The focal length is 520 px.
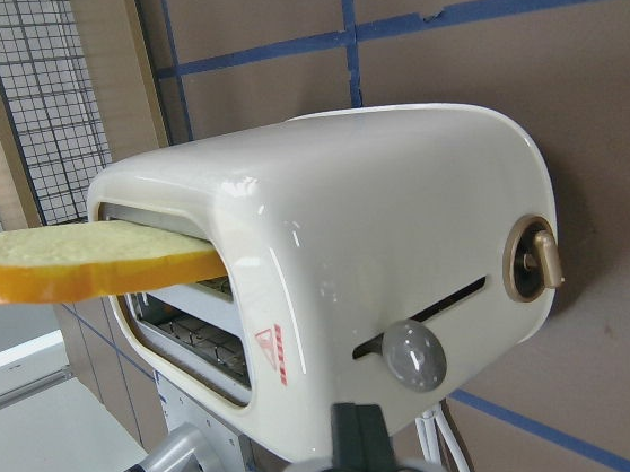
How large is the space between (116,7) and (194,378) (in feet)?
1.420

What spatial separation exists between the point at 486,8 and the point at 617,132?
3.51 inches

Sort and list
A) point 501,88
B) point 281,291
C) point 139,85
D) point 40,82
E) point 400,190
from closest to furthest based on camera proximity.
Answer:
point 281,291 < point 400,190 < point 501,88 < point 139,85 < point 40,82

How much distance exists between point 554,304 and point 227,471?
568 mm

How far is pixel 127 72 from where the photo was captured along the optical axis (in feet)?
1.854

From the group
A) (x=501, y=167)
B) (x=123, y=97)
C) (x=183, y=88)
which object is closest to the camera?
(x=501, y=167)

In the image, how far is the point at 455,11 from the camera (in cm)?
27.5

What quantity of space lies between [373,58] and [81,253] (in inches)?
8.32

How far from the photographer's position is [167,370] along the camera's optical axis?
0.289m

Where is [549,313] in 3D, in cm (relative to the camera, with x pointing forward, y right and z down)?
(28.3, 12.8, 4.2)

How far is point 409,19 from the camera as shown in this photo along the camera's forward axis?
0.976ft

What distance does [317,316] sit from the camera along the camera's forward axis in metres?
0.169

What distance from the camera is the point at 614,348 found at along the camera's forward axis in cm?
26.2

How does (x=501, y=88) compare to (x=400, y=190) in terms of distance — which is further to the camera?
(x=501, y=88)

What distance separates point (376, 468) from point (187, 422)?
0.714 metres

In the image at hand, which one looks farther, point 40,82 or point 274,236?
point 40,82

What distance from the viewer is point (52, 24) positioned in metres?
0.662

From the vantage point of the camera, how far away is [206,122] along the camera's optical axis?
0.503 meters

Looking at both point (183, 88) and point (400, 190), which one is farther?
point (183, 88)

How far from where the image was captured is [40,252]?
8.04 inches

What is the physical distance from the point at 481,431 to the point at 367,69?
25.1 centimetres

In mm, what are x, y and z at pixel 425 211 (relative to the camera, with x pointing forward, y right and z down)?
(198, 42, -9)

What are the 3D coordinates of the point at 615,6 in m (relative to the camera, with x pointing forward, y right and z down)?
(0.218, 0.127, -0.097)
